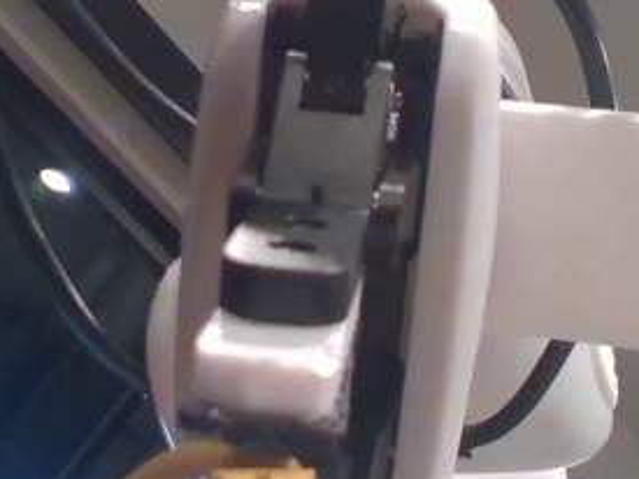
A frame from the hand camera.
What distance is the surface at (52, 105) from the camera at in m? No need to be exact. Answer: 3.5
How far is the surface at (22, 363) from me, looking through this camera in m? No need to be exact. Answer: 3.5
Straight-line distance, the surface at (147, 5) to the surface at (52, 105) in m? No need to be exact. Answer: 0.5
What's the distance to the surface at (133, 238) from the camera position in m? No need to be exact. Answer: 3.7
